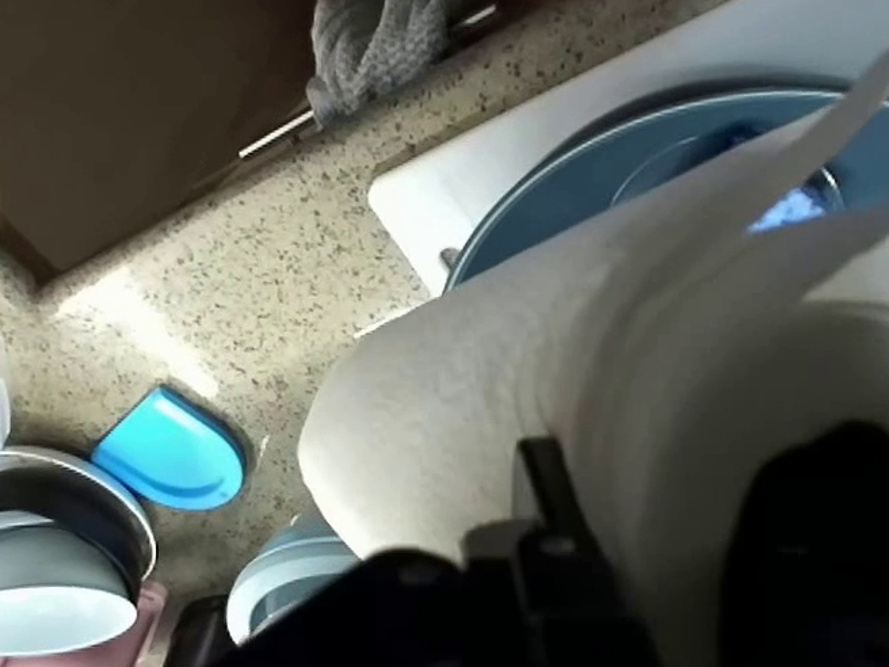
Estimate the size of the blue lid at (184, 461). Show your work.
Actual size ≈ 10.2 cm
Opposite edges: (123, 419), (233, 495)
Size in pixels = √((233 - 123)² + (495 - 419)²) = 134 px
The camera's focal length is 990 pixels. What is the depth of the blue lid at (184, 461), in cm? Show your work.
Distance = focal length · actual size / size in pixels = 990 · 10.2 / 134 = 75.4 cm
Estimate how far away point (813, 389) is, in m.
0.157
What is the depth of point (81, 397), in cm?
74.8
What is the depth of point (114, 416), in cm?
75.7
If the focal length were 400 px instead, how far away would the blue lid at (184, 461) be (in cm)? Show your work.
Distance = focal length · actual size / size in pixels = 400 · 10.2 / 134 = 30.4 cm
